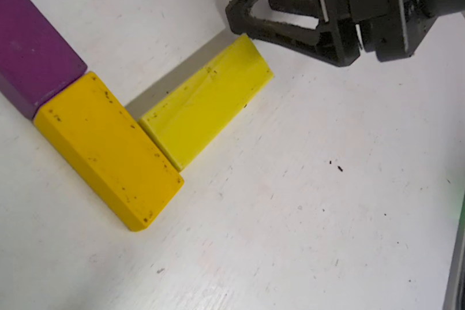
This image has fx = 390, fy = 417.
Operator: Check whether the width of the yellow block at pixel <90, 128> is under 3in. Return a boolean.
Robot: true
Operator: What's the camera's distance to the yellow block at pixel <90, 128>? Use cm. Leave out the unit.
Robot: 15.5
